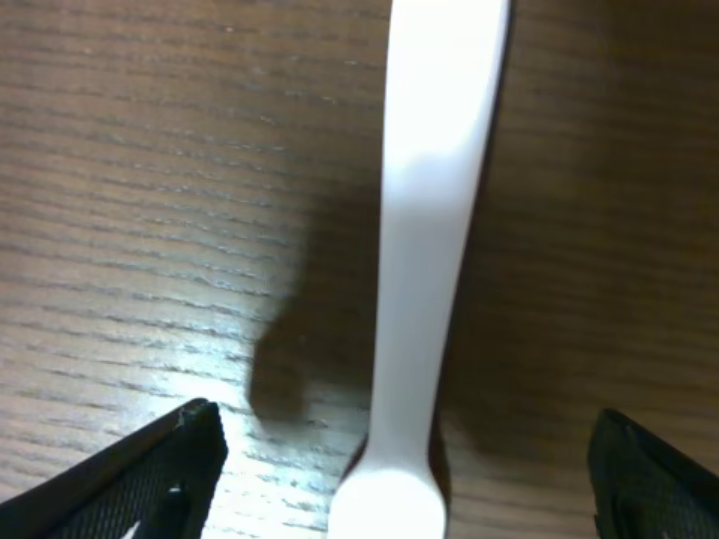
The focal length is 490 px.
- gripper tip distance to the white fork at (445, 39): 8.0 centimetres
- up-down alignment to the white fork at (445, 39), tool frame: up by 7.2 centimetres
